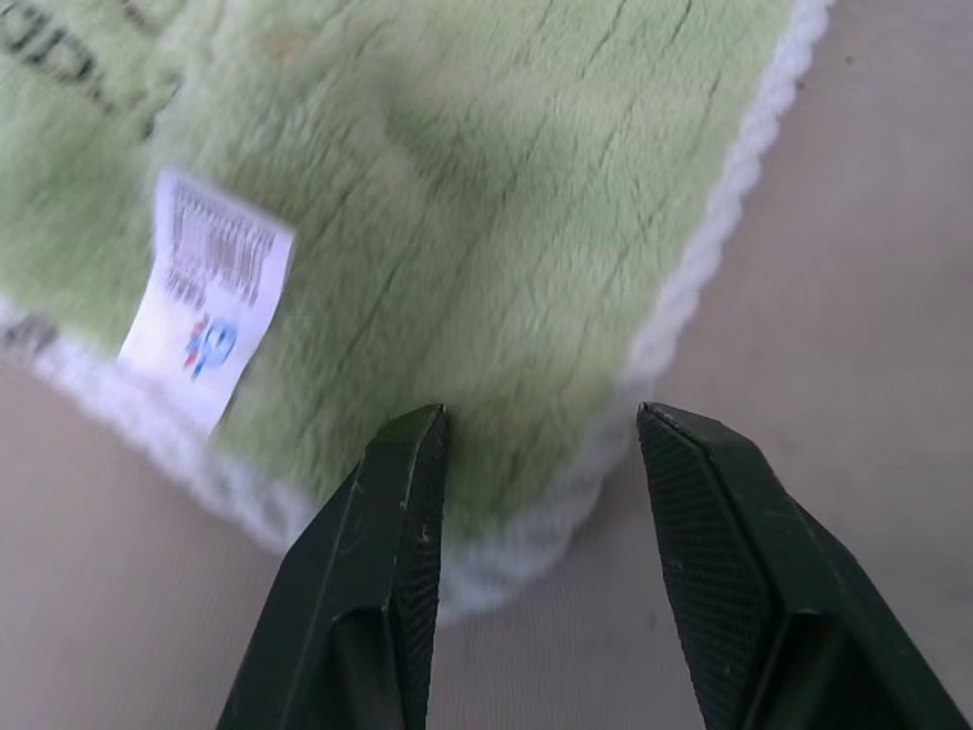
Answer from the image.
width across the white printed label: 2.0 cm
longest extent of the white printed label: 3.4 cm
